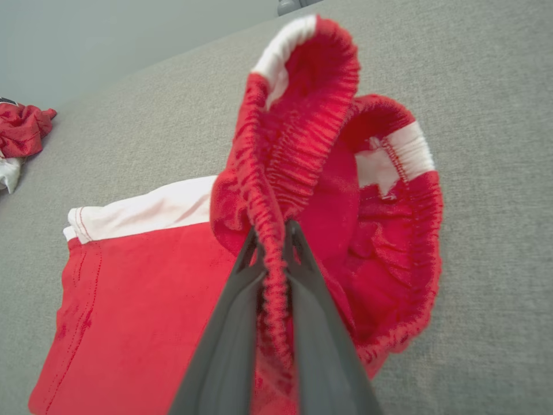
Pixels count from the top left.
1. How far do you reckon the shorts at (137,300) is from the surface at (544,365)? Answer in a sentence.
A string stretched from the shorts at (137,300) to the surface at (544,365) would measure 21.7 centimeters.
2. What is the Euclidean distance between the surface at (205,63) and the surface at (424,52)? Answer in a sentence.
The straight-line distance between the surface at (205,63) and the surface at (424,52) is 21.7 centimeters.
3. depth from camera for the shorts at (137,300)
Answer in a sentence.
The distance from the camera to the shorts at (137,300) is 19.1 centimeters.
4. How far is the surface at (150,338) to the surface at (538,386)? Answer in a sentence.
The surface at (538,386) lies at a distance from the surface at (150,338) of about 19.4 centimeters.
